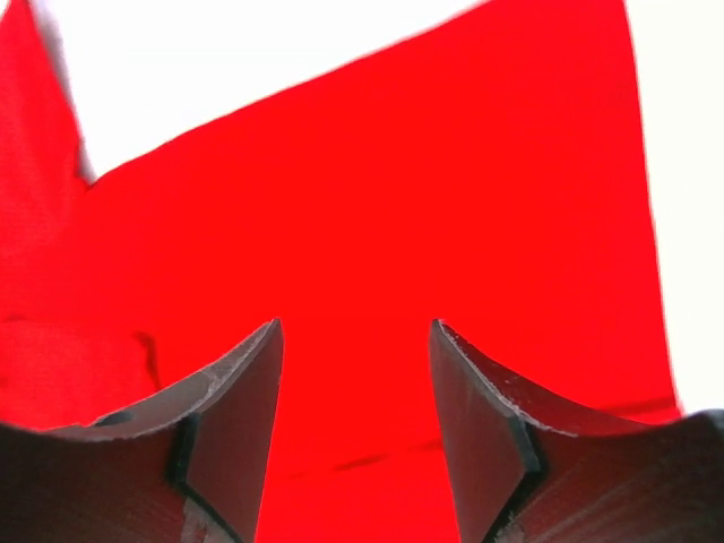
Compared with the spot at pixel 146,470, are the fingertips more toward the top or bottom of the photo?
Top.
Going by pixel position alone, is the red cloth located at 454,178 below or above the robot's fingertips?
Above.
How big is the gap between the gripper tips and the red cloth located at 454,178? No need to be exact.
142 millimeters.
